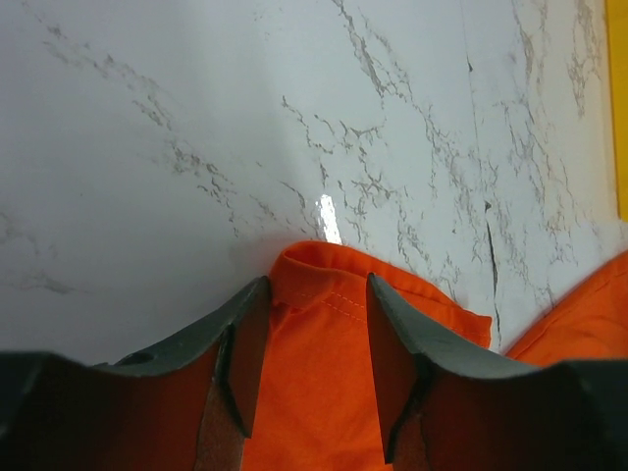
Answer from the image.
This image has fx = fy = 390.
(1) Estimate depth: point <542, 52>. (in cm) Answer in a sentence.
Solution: The estimated depth of point <542, 52> from the camera is 26.8 cm.
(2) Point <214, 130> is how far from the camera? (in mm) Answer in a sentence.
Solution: Along the camera's viewing axis, point <214, 130> is 137 mm out.
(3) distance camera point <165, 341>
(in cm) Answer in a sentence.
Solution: The camera is separated from point <165, 341> by 8.5 cm.
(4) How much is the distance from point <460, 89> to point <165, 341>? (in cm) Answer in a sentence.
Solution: The straight-line distance between point <460, 89> and point <165, 341> is 20.6 cm.
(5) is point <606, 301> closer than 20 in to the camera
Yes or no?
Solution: yes
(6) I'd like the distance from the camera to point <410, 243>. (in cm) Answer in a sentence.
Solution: The z-distance from the camera to point <410, 243> is 20.2 cm.
